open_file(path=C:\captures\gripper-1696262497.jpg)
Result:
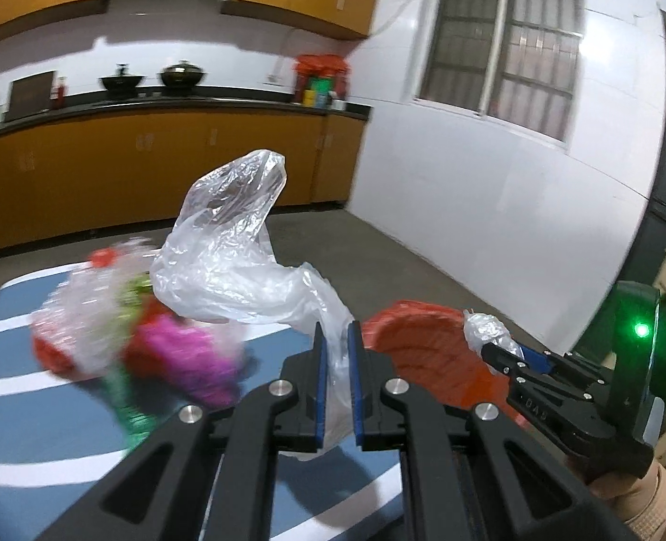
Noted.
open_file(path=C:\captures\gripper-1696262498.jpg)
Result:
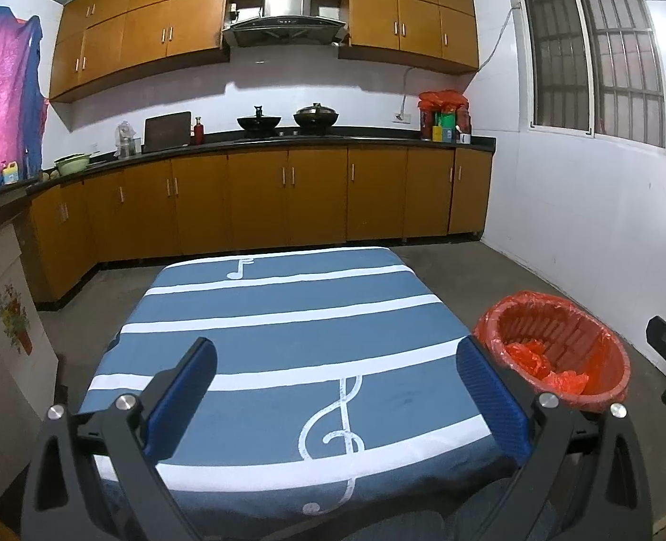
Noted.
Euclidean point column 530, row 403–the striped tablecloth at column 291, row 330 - 0.38 m
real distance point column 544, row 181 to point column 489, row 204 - 0.63 m
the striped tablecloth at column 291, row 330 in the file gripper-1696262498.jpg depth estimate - 0.42 m
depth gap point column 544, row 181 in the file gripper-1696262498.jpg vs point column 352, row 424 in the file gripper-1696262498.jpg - 1.19 m
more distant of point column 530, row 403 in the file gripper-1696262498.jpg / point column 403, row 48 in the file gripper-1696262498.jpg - point column 403, row 48 in the file gripper-1696262498.jpg
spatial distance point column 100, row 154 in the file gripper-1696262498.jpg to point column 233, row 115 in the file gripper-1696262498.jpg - 1.29 m
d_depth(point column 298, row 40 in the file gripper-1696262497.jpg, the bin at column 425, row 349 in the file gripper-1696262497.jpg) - 1.31 m
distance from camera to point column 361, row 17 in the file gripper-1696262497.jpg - 1.63 m
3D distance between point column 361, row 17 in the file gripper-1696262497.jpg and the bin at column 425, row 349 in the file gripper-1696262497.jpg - 2.40 m
